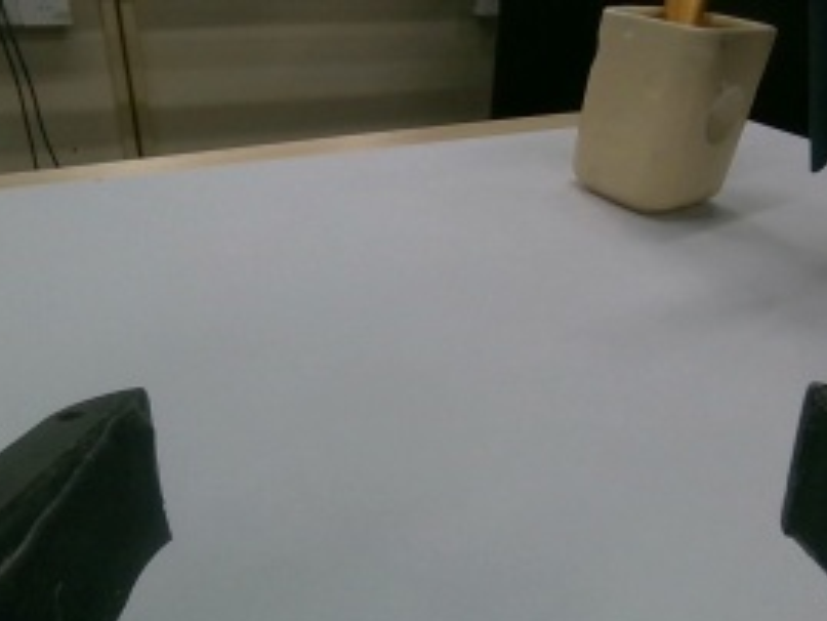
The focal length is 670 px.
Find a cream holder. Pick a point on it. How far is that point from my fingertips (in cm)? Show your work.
Where the fingertips would meet: at (463, 414), depth ≈ 11.4 cm
Cream holder: at (665, 106), depth ≈ 38.3 cm
Forward = object depth - fingertip depth = 38.3 - 11.4 = 26.9 cm
Right of the fingertips ≈ 14.0 cm
Down from the fingertips ≈ -16.0 cm
Straight-line distance = √(forward² + right² + down²) = √(26.9² + 14.0² + (-16.0)²) = 34.3 cm
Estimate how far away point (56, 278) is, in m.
0.307
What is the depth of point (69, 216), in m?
0.361
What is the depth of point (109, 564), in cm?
7.9
